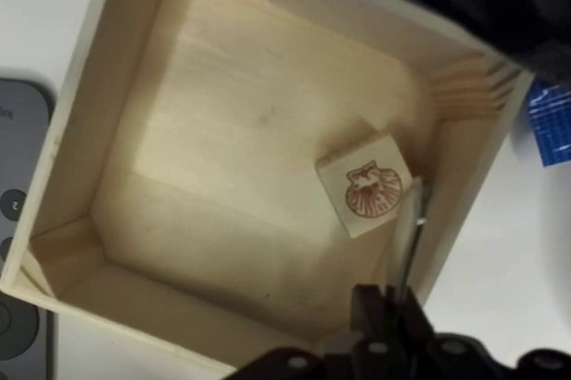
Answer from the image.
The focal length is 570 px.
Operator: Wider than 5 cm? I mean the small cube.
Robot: no
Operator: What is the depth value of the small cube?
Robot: 20.9 cm
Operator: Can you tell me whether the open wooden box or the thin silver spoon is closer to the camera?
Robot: the thin silver spoon
